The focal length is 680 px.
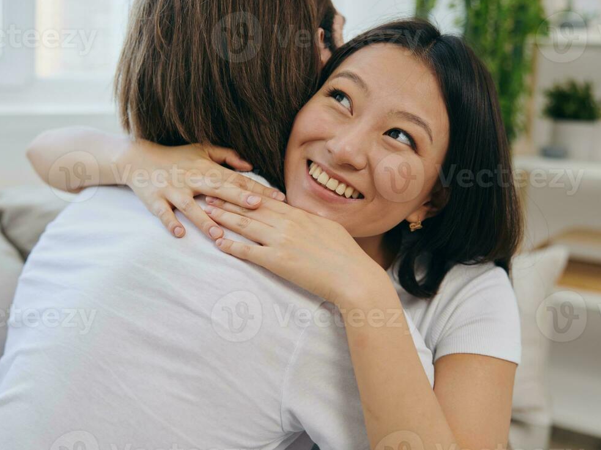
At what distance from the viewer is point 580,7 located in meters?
2.33

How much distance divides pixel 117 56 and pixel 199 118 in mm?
1386

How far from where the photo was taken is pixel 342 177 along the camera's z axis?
0.90 m

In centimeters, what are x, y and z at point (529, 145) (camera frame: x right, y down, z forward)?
(88, -31, 263)

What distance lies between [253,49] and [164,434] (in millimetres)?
483

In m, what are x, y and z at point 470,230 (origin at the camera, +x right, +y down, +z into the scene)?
(0.26, 0.01, 1.04)

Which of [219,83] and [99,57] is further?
[99,57]

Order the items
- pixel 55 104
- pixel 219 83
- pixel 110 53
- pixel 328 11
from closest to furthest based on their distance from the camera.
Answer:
pixel 219 83
pixel 328 11
pixel 55 104
pixel 110 53

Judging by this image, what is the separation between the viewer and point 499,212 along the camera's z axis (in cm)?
103

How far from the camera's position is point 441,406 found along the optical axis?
88cm

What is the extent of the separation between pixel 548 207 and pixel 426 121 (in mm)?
1918

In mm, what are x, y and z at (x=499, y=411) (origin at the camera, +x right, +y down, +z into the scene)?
(257, 241, 903)

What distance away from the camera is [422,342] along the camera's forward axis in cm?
85

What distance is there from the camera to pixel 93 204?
91 centimetres

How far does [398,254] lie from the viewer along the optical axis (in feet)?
3.74

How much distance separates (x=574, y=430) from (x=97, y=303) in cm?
216

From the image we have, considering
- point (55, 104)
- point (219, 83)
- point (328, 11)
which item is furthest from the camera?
point (55, 104)

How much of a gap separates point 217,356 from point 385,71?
0.46m

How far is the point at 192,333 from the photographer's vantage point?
0.73 m

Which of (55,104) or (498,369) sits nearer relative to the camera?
(498,369)

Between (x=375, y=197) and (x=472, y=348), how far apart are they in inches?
9.6

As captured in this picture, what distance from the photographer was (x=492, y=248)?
1036 millimetres

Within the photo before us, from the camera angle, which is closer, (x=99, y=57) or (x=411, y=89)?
(x=411, y=89)
